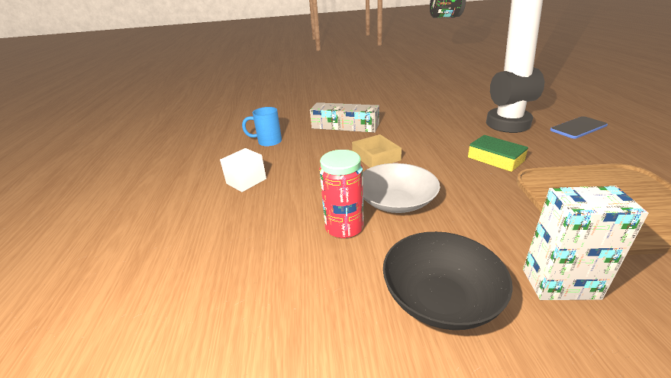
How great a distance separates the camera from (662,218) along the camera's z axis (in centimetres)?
64.0

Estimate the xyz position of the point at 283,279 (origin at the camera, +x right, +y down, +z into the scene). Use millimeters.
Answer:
(-86, 149, 575)

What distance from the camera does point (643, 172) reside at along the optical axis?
76.9 cm

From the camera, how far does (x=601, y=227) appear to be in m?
0.434

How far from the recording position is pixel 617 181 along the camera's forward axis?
0.750m

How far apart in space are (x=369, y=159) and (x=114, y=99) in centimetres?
125.8

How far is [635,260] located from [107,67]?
251.8 centimetres

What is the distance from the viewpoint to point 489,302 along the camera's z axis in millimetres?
490

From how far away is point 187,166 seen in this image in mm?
932

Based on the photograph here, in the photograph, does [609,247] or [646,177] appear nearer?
[609,247]

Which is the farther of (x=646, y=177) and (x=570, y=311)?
(x=646, y=177)

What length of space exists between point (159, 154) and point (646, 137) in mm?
1337

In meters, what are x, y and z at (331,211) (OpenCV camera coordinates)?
(-0.007, 0.041, 0.619)

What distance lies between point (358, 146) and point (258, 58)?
1.401 meters

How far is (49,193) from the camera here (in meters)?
0.856

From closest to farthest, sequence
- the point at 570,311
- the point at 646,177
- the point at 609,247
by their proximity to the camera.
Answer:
1. the point at 609,247
2. the point at 570,311
3. the point at 646,177

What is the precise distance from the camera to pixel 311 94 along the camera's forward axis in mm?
1398

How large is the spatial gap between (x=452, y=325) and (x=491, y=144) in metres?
0.560

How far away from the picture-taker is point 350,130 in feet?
3.502

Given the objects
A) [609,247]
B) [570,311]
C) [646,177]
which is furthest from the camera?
[646,177]

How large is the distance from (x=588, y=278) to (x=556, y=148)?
521 millimetres

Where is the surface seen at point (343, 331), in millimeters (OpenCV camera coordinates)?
(10, 200, 486)
